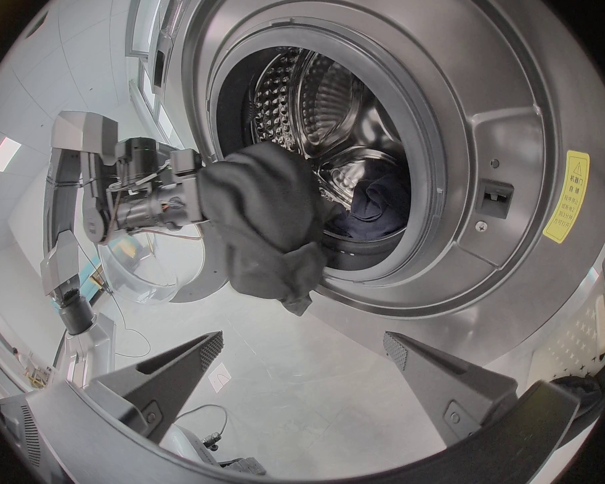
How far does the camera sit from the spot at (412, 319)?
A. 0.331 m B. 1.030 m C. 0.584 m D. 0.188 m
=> D
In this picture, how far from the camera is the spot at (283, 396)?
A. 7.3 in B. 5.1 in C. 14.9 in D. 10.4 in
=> C
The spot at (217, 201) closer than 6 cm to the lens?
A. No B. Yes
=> A
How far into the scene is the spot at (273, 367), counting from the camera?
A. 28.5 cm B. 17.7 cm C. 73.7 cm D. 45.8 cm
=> D
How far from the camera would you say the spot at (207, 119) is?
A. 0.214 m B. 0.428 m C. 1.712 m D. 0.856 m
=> A
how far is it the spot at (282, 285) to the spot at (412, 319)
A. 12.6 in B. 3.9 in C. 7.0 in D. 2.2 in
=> C
